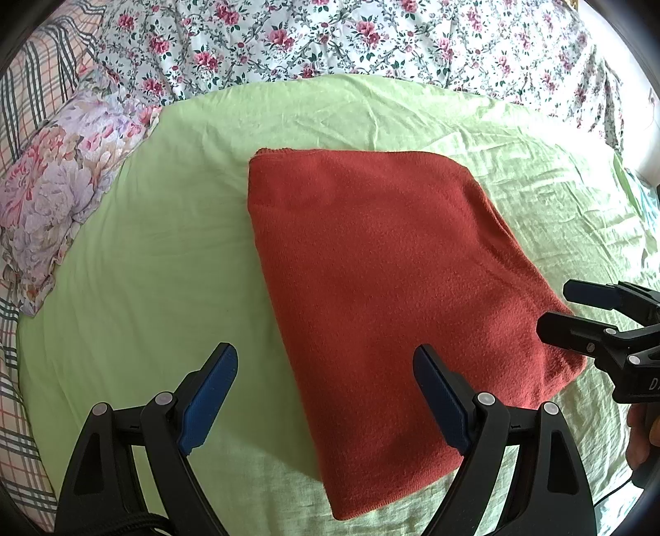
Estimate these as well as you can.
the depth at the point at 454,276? 180mm.
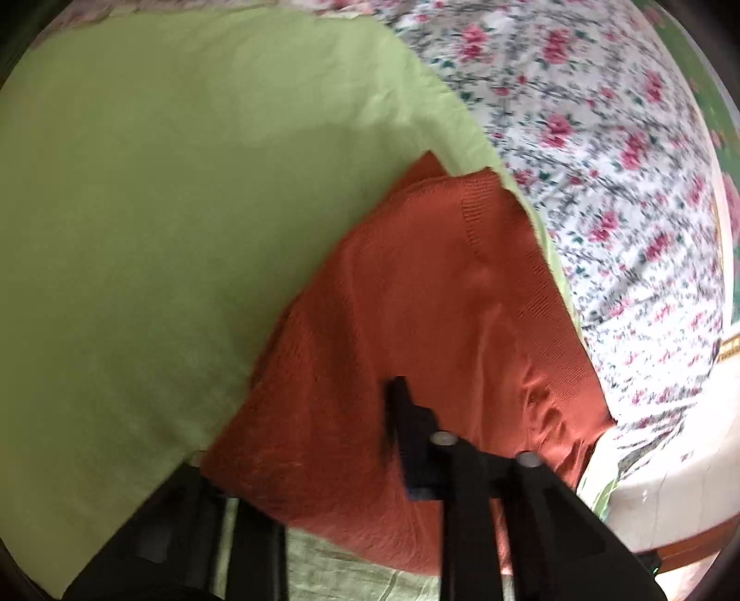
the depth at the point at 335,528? 70mm.
